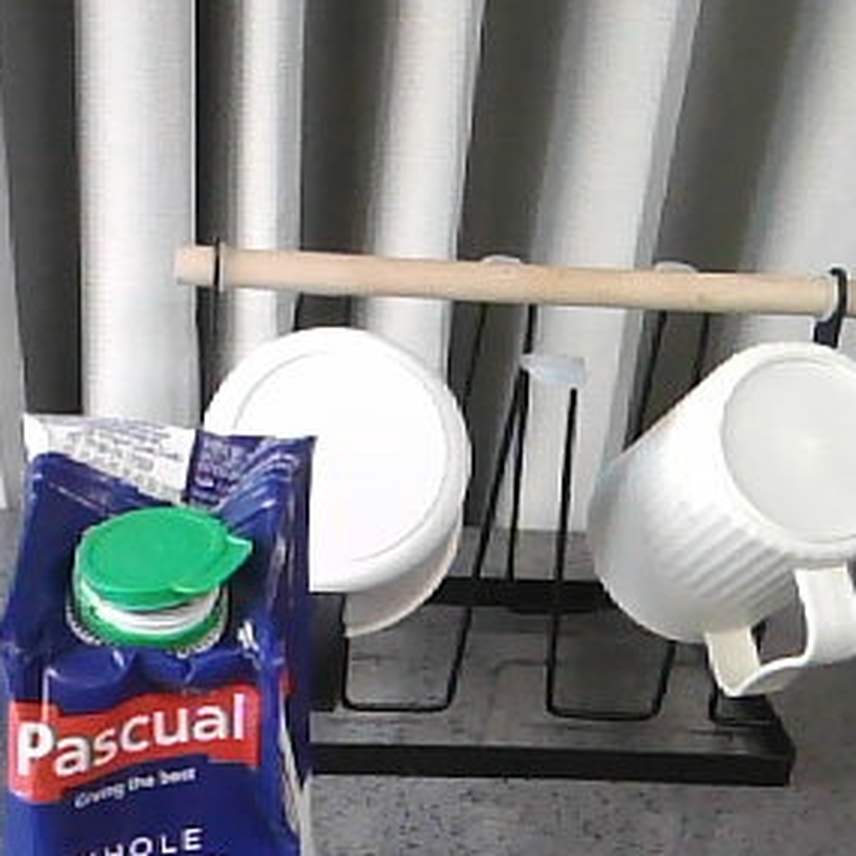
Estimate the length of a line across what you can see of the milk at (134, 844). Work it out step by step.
Actual span ≈ 6.3 cm
Edge pixels: (2, 841), (311, 849)
Span in the image = √((311 - 2)² + (849 - 841)²) = 309 px
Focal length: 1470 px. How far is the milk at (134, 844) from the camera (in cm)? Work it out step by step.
Distance = focal length × actual span / span in the image = 1470 × 6.3 / 309 = 30.0 cm
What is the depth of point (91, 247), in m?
0.651
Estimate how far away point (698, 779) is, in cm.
55.4
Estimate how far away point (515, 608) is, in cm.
65.2
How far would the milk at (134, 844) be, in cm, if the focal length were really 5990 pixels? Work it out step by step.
Distance = focal length × actual span / span in the image = 5990 × 6.3 / 309 = 122.1 cm
